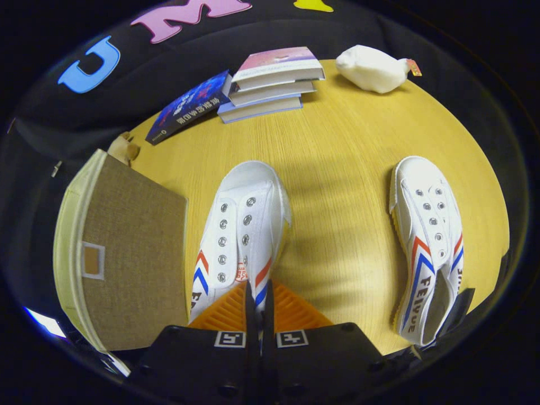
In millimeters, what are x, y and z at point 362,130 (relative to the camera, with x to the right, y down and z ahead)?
(151, -134, 252)

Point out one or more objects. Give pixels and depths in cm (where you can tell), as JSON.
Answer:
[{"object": "wooden table", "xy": [346, 163], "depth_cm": 23.5}, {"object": "beige fabric storage box", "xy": [133, 253], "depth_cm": 15.6}, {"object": "white soft toy", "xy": [372, 68]}, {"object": "blue book", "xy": [189, 107], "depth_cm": 33.2}, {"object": "white canvas shoe", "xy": [242, 225]}]

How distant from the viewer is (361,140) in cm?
24.3

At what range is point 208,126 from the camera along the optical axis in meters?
0.377

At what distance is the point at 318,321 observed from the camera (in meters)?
0.079

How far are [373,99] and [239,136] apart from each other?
0.297 m

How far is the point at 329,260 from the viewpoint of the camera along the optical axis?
0.610 feet

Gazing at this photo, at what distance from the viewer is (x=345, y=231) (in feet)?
0.640

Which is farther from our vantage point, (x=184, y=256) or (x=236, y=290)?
(x=184, y=256)

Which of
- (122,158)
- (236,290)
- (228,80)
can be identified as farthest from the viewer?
(122,158)

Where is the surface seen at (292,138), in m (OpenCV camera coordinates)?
(0.037, -0.121, 0.287)

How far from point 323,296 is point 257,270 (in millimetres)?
98

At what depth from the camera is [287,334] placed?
61 mm

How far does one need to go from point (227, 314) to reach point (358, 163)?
246mm

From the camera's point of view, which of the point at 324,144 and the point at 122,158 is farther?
the point at 122,158

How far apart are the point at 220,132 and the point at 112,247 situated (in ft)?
1.047

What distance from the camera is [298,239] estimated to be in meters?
0.208

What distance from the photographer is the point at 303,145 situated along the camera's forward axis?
272 millimetres
